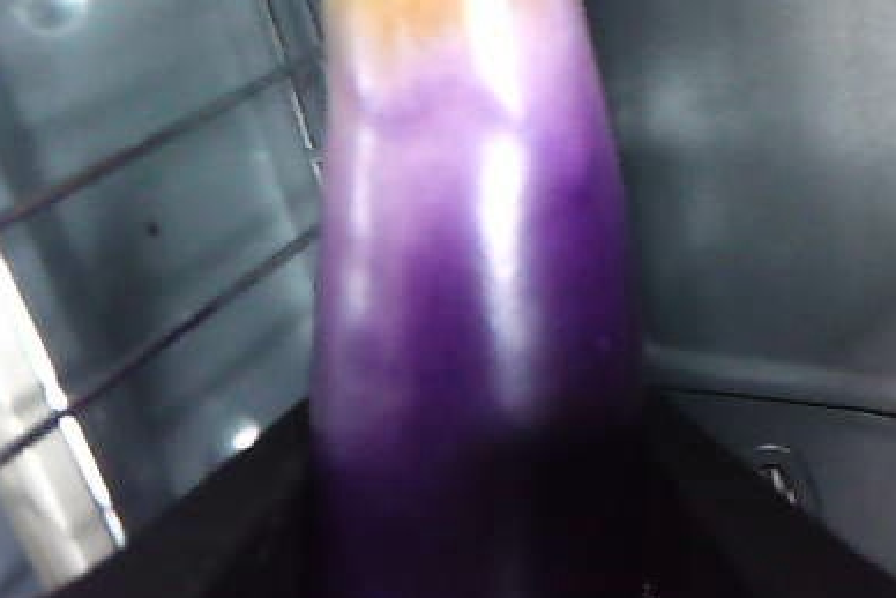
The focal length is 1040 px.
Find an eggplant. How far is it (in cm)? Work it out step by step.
Position in the image: (458, 301)
Edge pixels: (324, 215), (624, 215)
Span in the image = 624 - 324 = 300 px
Actual span: about 2.8 cm
Distance = focal length * actual span / span in the image = 1040 * 2.8 / 300 = 9.7 cm
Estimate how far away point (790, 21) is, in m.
0.246
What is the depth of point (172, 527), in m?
0.090
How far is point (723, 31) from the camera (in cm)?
25.5
